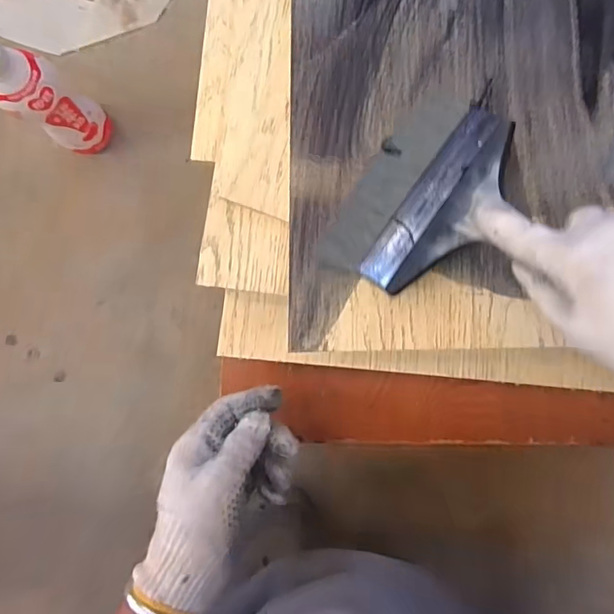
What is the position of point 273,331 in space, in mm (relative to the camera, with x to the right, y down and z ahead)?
(-27, 19, 444)

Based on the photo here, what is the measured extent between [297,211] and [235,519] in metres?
0.231

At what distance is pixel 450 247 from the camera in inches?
13.36

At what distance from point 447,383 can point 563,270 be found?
265 mm

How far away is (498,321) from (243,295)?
219mm

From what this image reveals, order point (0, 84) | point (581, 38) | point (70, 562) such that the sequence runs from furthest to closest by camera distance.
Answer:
point (70, 562), point (0, 84), point (581, 38)

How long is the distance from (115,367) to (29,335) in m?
0.105

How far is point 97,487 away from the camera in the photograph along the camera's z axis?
2.005 ft

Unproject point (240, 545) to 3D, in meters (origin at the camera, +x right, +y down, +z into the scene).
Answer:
(-0.065, 0.246, 0.570)

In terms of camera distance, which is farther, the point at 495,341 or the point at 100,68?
the point at 100,68

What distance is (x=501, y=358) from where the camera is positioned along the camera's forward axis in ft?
1.464

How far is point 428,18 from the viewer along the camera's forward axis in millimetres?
378

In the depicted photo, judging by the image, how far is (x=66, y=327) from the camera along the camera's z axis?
0.614m

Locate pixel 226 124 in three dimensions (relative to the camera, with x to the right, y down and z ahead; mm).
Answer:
(-67, -155, 401)

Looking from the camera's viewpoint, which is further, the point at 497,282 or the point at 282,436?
the point at 282,436

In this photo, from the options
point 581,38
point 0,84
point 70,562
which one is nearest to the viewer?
point 581,38

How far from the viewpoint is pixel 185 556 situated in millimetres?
378

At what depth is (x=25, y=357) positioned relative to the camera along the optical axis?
613 millimetres

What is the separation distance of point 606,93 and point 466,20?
5.43 inches

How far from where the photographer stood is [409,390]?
511 millimetres

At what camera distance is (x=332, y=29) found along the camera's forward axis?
378mm

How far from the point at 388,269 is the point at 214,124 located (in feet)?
0.637

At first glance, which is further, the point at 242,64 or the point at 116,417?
the point at 116,417
